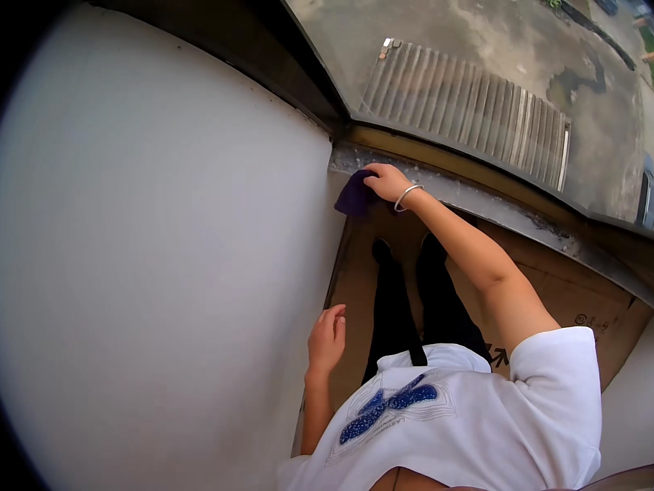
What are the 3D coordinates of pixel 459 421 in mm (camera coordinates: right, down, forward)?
(122, 169, 173)

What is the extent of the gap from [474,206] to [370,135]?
29.9 cm

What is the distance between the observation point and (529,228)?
1.618 ft

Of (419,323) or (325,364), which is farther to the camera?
(419,323)

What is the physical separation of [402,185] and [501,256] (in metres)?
0.204

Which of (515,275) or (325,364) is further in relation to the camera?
(325,364)

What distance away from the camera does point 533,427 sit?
10.9 cm

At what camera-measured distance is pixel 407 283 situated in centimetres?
116.0

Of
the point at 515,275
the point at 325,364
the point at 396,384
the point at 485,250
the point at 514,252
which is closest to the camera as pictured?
the point at 515,275

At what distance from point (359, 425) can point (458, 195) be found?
516 millimetres

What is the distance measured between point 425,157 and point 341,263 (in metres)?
0.902

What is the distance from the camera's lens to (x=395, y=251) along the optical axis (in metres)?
1.277

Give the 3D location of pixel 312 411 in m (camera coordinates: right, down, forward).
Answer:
(-0.035, 0.296, 0.384)

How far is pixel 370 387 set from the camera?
1.228 feet

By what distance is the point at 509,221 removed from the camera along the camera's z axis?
0.507 m

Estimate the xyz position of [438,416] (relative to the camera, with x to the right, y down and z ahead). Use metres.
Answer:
(0.108, 0.173, 0.193)

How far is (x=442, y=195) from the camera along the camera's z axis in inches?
21.17

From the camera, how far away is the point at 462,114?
3.711 metres

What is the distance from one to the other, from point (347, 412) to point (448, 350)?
0.858ft

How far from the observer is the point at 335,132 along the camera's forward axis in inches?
19.58

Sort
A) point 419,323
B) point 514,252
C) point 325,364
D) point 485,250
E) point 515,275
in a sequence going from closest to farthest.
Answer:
point 515,275, point 485,250, point 325,364, point 419,323, point 514,252

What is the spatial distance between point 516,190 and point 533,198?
55 millimetres

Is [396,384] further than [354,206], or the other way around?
[354,206]
